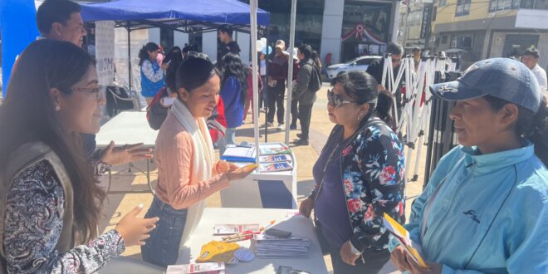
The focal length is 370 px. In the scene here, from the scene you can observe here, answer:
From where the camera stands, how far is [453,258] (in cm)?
137

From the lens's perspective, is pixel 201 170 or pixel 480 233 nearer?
pixel 480 233

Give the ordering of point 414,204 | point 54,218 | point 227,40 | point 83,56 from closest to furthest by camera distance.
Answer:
point 54,218
point 83,56
point 414,204
point 227,40

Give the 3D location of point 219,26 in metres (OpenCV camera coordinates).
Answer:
(-0.91, -1.83, 6.10)

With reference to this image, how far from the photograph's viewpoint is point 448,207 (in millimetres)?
1453

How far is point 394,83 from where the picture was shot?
516 centimetres

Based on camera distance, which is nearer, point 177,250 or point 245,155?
point 177,250

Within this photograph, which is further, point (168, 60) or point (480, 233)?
point (168, 60)

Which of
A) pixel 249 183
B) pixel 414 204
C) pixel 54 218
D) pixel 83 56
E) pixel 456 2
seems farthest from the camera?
pixel 456 2

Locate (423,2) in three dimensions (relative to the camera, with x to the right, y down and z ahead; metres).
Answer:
(16.53, -14.79, 40.34)

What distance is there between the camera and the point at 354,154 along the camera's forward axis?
188cm

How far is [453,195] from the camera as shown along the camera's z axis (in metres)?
1.44

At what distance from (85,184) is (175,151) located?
1.90 ft

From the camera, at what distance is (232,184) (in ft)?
9.62

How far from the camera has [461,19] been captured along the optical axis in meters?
34.3

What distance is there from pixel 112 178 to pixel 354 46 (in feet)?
72.9

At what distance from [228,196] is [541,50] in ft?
99.8

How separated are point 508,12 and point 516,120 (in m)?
31.5

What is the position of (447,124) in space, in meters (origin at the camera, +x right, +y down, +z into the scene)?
(1.52, -0.11, 3.22)

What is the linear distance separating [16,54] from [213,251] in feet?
8.67

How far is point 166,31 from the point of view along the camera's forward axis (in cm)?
2122

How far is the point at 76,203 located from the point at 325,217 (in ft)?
4.16

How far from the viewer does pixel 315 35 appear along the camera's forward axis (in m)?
24.1
